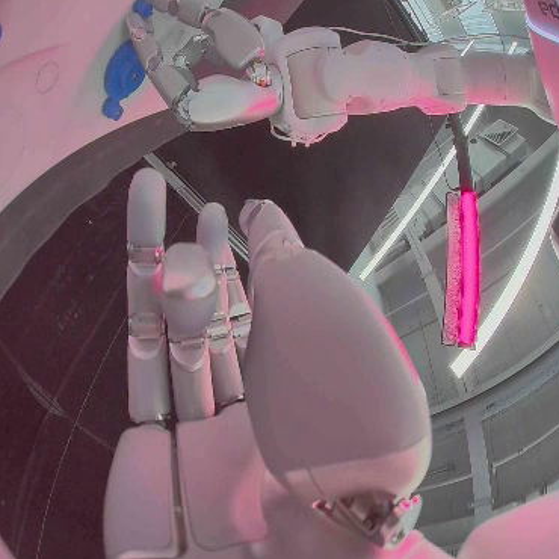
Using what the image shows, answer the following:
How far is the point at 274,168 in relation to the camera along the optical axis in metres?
1.14

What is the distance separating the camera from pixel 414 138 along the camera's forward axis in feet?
3.60

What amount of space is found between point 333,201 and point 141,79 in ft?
4.08

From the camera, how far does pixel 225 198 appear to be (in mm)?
1175

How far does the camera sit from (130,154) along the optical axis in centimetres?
29.1

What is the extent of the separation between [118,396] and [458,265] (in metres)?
1.16

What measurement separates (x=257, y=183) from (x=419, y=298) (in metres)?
2.65

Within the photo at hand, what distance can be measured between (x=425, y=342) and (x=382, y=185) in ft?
6.77

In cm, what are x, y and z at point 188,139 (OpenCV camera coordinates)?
(-52.0, -63.2, 98.6)

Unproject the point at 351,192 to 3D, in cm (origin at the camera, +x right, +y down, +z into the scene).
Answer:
(47.2, -45.8, 124.9)

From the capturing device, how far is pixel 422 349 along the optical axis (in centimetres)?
232.8

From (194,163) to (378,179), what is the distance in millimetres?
1178

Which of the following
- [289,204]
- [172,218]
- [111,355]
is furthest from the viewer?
[289,204]

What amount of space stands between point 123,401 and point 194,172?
3.293 feet

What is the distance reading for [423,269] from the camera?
217.3cm

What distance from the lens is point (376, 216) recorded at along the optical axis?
4.429ft

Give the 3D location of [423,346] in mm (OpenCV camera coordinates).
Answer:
(1964, 743, 2319)

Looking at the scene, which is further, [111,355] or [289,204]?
[289,204]

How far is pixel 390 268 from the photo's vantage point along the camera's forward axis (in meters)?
3.19

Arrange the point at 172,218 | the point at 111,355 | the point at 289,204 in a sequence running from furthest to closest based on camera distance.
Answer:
the point at 289,204
the point at 172,218
the point at 111,355

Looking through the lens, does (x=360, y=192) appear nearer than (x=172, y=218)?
No

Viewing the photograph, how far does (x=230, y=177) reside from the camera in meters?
1.13
